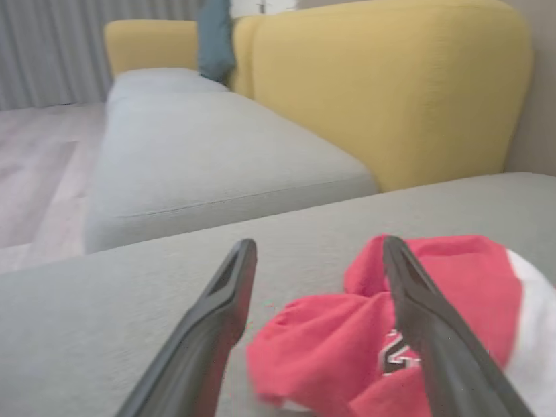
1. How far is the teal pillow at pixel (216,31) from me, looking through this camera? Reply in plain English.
The estimated depth of the teal pillow at pixel (216,31) from the camera is 169.6cm.
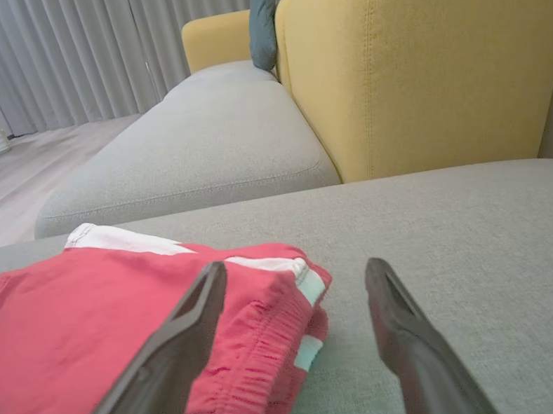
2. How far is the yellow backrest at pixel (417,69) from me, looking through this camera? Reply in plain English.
The estimated depth of the yellow backrest at pixel (417,69) from the camera is 47.7cm.
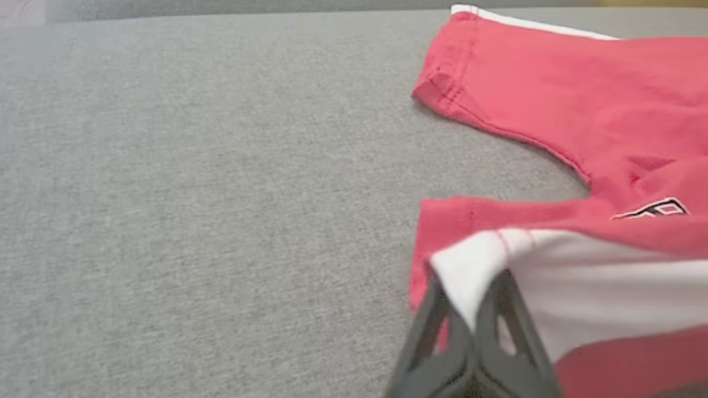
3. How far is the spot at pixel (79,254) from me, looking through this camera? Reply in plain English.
The estimated depth of the spot at pixel (79,254) from the camera is 21.9cm.
